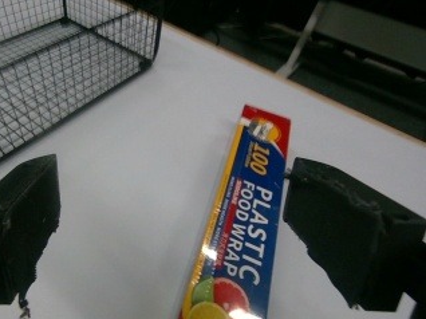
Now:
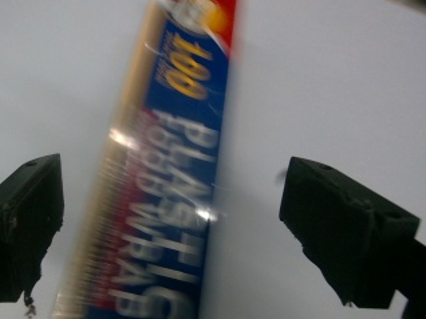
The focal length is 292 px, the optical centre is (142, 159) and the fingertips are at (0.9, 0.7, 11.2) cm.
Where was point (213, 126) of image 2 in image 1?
[277, 193]
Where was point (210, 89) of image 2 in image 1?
[275, 173]
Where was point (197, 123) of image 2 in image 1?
[268, 191]
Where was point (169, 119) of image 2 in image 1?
[253, 186]
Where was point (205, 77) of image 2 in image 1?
[272, 166]
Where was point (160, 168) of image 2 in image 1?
[248, 209]
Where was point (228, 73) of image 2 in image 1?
[285, 165]
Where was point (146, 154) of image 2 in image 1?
[240, 202]
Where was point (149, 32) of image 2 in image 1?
[241, 141]
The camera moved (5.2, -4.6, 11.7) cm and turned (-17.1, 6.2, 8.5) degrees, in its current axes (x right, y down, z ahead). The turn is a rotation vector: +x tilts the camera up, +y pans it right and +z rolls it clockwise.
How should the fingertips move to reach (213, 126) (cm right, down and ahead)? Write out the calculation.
Same point in image 1: (277, 193)
Lens distortion: small
Corrected for the turn = (277, 193) rotated by (17.1, -6.2, -8.5) degrees = (239, 88)
Shift in y = 88 - 126 = -38 px
Pixels from centre = 88 - 159 = -71 px
Depth = (focal length · move down - pixels from centre · move ahead) / shift = (292 · (-4.6) - (-71) · 11.7) / (-38) = (-1343.2 - (-830.7)) / (-38) = -512.5 / (-38) = 13.5 cm
Right of the camera = (x - centre x) · depth / focal length = (213 - 142) · 13.5 / 292 = 3.3 cm
Down from the camera = (y - centre y) · depth / focal length = (126 - 159) · 13.5 / 292 = -1.5 cm
Offset = (right, down, depth) - fingertips = (3.3, -1.5, 13.5) - (0.9, 0.7, 11.2) = (2.4, -2.2, 2.3) cm
Between the fingers? no
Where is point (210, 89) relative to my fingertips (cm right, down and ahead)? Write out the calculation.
Same point in image 1: (275, 173)
Lens distortion: small
Corrected for the turn = (275, 173) rotated by (17.1, -6.2, -8.5) degrees = (237, 68)
Shift in x = 237 - 210 = 27 px
Pixels from centre = 237 - 142 = 95 px
Depth = (focal length · move right - pixels from centre · move ahead) / shift = (292 · 5.2 - 95 · 11.7) / 27 = (1518.4 - 1111.5) / 27 = 406.9 / 27 = 15.1 cm
Right of the camera = (x - centre x) · depth / focal length = (210 - 142) · 15.1 / 292 = 3.5 cm
Down from the camera = (y - centre y) · depth / focal length = (89 - 159) · 15.1 / 292 = -3.6 cm
Offset = (right, down, depth) - fingertips = (3.5, -3.6, 15.1) - (0.9, 0.7, 11.2) = (2.6, -4.3, 3.9) cm
Between the fingers? no
